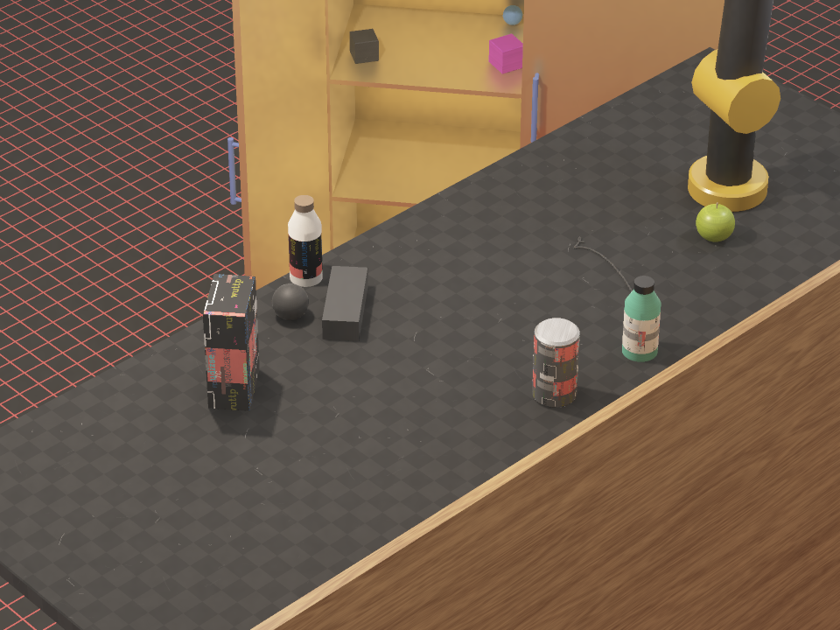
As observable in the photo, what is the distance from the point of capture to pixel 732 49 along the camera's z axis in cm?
417.6

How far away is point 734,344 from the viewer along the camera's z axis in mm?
3788

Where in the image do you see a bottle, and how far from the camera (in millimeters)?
[641,321], 3964 millimeters

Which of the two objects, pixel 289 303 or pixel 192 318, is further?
pixel 192 318

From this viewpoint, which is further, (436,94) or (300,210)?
(436,94)

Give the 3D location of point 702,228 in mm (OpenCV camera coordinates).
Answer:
(449, -137, 4233)

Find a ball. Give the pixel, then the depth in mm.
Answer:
(290,302), 4052 mm

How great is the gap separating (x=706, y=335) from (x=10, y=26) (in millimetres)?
2863

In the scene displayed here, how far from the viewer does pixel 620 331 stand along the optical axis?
4070mm

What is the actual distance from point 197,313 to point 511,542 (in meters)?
2.024

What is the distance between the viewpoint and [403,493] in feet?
12.358

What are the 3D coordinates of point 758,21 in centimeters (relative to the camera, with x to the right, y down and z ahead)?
(52.6, -45.7, 414.3)

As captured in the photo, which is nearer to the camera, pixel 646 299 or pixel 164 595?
pixel 164 595

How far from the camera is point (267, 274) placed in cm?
511.1

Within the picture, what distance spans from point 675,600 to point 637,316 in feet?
1.426

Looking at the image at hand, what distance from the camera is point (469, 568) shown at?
140.17 inches

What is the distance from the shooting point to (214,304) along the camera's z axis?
3.833 meters

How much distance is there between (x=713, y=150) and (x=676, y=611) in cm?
76.9

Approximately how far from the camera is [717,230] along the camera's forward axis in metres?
4.223
